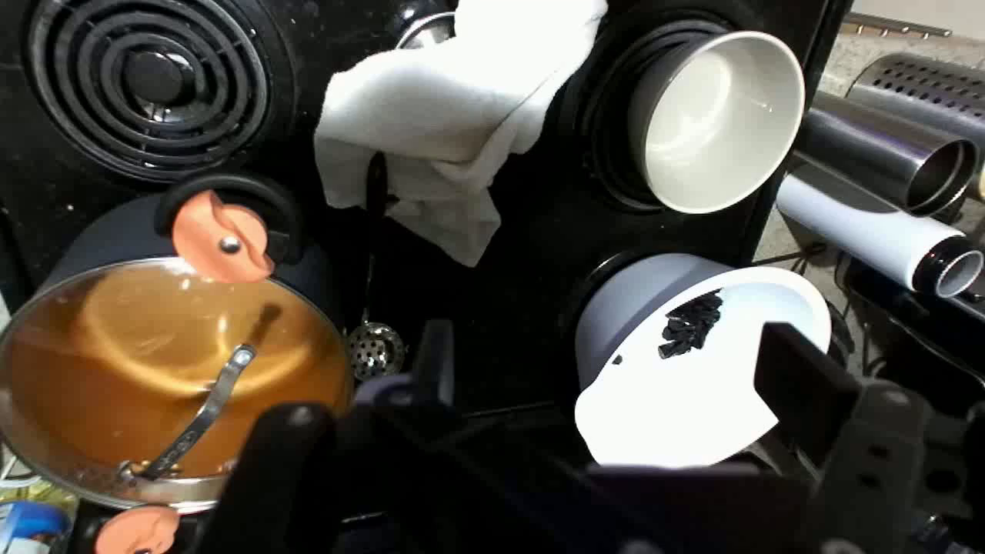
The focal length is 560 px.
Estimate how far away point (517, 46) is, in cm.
44.0
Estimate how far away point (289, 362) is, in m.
0.507
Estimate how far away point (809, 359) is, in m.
0.134
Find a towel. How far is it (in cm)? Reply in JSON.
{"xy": [439, 105], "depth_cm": 43.3}
